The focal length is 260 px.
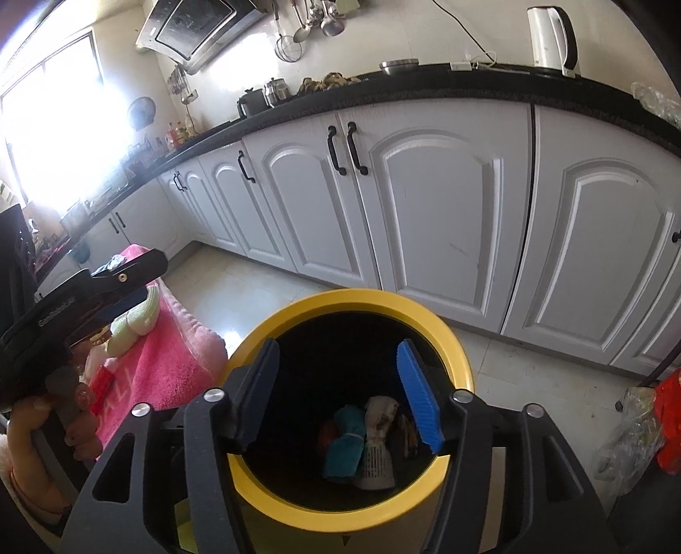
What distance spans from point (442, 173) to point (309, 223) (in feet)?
1.554

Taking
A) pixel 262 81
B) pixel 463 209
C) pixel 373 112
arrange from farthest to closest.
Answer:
1. pixel 262 81
2. pixel 463 209
3. pixel 373 112

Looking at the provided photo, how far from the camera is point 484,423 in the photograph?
0.200 ft

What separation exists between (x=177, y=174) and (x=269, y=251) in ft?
2.534

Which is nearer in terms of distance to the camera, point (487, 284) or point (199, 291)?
point (487, 284)

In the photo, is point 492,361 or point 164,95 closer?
point 492,361

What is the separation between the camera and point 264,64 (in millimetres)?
1005

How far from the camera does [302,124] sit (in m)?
0.554

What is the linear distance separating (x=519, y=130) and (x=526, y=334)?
1.690 ft

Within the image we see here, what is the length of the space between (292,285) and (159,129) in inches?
78.05

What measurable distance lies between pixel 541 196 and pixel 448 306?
16.43 inches

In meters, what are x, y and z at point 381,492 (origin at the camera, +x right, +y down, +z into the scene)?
(0.067, 0.331, 0.304)

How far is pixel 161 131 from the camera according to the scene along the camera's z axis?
1.643 meters

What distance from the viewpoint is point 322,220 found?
2.528 ft

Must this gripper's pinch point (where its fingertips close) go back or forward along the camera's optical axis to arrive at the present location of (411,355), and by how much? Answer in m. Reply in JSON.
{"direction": "back", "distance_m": 0.024}

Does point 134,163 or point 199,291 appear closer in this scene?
point 199,291

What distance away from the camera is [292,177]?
0.715m

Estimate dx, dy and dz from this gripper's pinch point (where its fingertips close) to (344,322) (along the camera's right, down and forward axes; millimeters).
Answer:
(6, 19, 209)

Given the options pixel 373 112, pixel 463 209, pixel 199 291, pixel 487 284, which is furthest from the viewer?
pixel 199 291

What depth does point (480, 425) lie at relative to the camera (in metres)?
0.061

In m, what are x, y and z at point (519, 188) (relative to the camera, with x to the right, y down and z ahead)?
(0.327, -0.165, 0.366)

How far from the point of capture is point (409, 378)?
0.102 metres

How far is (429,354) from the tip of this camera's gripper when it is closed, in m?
0.174

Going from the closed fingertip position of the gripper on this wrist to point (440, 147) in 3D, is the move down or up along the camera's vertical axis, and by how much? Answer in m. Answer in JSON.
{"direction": "up", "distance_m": 0.284}

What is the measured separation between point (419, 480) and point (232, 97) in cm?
192.2

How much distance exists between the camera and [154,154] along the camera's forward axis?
5.401 feet

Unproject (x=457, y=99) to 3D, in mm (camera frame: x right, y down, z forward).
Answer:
(200, -303, 328)
